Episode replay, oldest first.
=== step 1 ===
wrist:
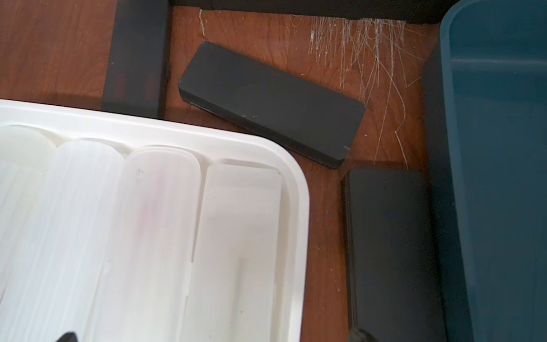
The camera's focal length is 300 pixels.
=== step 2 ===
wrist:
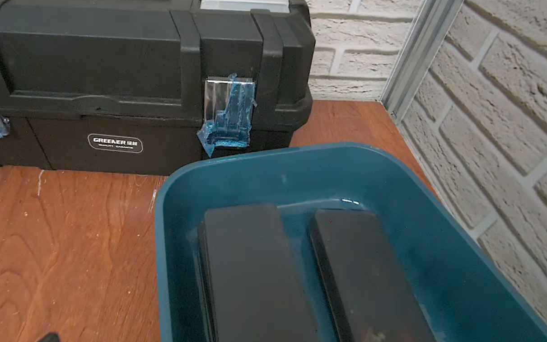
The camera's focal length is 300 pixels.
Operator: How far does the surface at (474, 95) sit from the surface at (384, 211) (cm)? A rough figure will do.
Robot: 18 centimeters
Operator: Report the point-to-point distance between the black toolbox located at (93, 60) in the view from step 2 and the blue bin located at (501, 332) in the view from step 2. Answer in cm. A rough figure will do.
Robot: 38 centimeters
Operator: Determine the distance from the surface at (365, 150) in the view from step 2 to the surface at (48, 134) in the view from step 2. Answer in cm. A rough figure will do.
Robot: 33 centimeters
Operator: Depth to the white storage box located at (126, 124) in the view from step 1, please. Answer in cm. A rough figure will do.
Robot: 26 centimeters
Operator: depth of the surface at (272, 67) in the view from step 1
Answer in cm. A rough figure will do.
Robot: 34 centimeters
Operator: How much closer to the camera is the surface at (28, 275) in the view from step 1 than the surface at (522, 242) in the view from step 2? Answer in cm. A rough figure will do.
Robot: 12 centimeters
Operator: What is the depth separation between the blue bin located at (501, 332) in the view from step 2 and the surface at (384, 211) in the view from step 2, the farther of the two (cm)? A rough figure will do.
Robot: 9 centimeters
